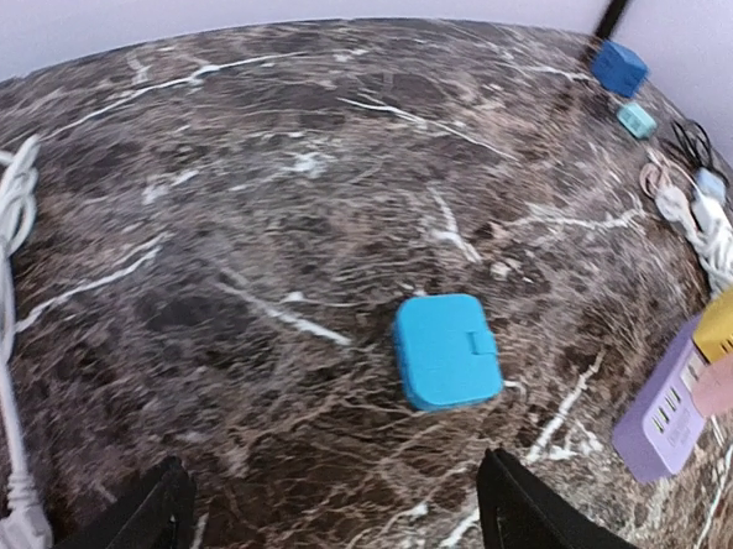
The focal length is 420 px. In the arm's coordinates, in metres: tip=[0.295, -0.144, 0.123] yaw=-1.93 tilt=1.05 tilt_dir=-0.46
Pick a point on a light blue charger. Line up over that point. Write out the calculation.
Light blue charger: pixel (445, 345)
Going straight down, the gripper lands at: (297, 499)
Offset right in the image ≈ 0.079 m
Offset up in the image ≈ 0.080 m
Image right, in the arm's axes = (cos(yaw), sin(yaw)) = (cos(-1.93), sin(-1.93)) = (-0.352, -0.936)
Image up, in the arm's axes = (-sin(yaw), cos(yaw)) = (0.936, -0.352)
Move = offset right × image right + offset up × image up = 0.079 × (-0.352, -0.936) + 0.080 × (0.936, -0.352) = (0.047, -0.102) m
New position = tip + move = (0.295, -0.144) + (0.047, -0.102) = (0.342, -0.246) m
Distance to move = √(0.047² + (-0.102)²) = 0.112 m
Already lined up (within 0.02 m)? 0.112 ≥ 0.02, so no
